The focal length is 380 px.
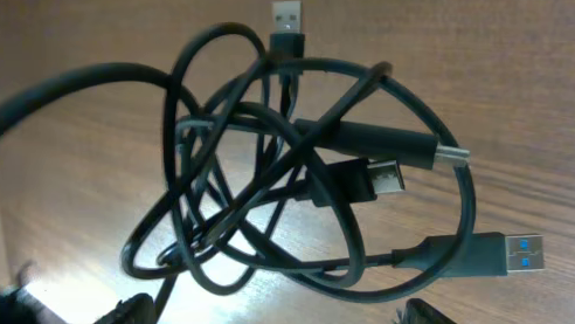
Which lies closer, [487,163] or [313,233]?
[487,163]

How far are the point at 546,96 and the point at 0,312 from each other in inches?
10.43

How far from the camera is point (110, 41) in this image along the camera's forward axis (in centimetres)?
45.3

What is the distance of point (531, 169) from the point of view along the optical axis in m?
0.23

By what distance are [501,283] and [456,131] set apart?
0.11 metres

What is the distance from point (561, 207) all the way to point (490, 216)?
0.128ft

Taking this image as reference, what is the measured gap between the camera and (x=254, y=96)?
0.34 m

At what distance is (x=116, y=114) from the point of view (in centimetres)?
47.0

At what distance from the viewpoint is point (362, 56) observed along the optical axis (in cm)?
28.3

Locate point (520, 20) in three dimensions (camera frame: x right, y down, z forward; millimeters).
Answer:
(136, -83, 226)

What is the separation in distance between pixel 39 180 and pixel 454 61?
657mm

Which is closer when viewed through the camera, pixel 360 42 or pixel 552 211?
pixel 552 211

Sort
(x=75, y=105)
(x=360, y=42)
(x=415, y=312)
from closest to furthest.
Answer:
(x=415, y=312)
(x=360, y=42)
(x=75, y=105)

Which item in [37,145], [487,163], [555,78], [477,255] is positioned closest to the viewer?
[477,255]

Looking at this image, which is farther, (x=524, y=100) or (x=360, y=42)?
(x=360, y=42)

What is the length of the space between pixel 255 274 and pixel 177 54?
23.9 cm

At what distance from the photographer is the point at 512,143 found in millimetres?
238

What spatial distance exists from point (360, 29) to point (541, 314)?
22.7 cm

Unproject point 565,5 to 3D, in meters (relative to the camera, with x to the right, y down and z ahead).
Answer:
(0.153, -0.086, 0.214)

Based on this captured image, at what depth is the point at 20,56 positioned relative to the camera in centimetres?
59.0

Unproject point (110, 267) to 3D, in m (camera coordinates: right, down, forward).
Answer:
(-0.259, 0.154, 0.542)

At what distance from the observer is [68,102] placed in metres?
0.53

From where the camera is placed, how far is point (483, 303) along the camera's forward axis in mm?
261
